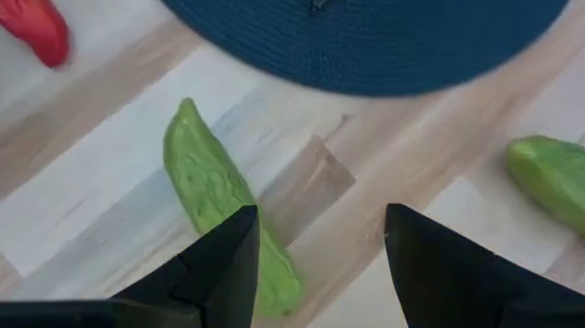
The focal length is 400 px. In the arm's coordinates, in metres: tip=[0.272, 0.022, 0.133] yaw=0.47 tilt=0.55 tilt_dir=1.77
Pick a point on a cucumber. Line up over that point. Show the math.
Cucumber: pixel (561, 173)
Where the gripper would land: (265, 225)
Gap right in the image ~ 0.175 m
Gap up in the image ~ 0.030 m
Image right, in the arm's axes = (cos(yaw), sin(yaw)) = (cos(0.47), sin(0.47)) = (0.892, 0.453)
Image up, in the arm's axes = (-sin(yaw), cos(yaw)) = (-0.453, 0.892)
Move = gap right * image right + gap up * image up = 0.175 * (0.892, 0.453) + 0.030 * (-0.453, 0.892) = (0.143, 0.106) m
Target = tip + move = (0.272, 0.022) + (0.143, 0.106) = (0.415, 0.128) m
Length of the move = sqrt(0.143**2 + 0.106**2) = 0.178 m
Lined up before moving (within 0.02 m)? 0.178 >= 0.02, so no
